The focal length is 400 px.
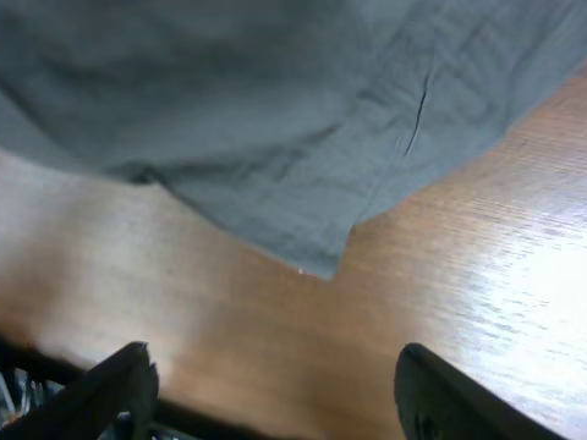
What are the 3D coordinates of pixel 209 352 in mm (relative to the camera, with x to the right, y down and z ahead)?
(-66, 104, 308)

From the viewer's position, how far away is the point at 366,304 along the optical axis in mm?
246

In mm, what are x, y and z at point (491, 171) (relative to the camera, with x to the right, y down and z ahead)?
(93, -23, 190)

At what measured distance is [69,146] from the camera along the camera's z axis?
0.820ft

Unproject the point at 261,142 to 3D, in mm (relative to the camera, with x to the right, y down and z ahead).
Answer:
(-18, -42, 214)

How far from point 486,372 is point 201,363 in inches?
8.12

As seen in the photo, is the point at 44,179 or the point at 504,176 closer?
the point at 504,176

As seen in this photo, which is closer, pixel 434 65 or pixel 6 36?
pixel 434 65

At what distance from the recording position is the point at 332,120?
19.9 centimetres

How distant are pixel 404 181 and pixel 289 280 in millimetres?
96

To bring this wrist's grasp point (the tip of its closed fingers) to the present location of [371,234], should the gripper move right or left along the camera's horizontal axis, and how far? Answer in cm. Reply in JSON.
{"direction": "right", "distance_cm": 4.8}

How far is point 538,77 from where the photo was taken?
0.168 m

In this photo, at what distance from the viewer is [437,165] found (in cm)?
19.6

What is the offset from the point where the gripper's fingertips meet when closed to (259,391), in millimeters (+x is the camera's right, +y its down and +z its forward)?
(-22, 101, 218)

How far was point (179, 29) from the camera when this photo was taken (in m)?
0.198

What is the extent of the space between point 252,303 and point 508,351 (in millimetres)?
157

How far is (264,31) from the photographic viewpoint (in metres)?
0.188

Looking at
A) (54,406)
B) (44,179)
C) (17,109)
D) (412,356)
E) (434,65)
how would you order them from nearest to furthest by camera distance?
1. (54,406)
2. (412,356)
3. (434,65)
4. (17,109)
5. (44,179)

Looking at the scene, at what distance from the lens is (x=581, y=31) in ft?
0.518

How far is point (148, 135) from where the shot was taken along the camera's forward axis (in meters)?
0.227

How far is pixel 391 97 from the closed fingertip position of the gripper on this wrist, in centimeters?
13.9

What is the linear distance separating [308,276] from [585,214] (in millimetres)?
144

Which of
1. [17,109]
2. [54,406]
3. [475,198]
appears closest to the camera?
[54,406]

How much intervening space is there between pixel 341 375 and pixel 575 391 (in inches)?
5.35

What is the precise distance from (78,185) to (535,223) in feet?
0.900

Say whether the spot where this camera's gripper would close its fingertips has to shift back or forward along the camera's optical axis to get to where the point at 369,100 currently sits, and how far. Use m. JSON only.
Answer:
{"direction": "forward", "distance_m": 0.095}
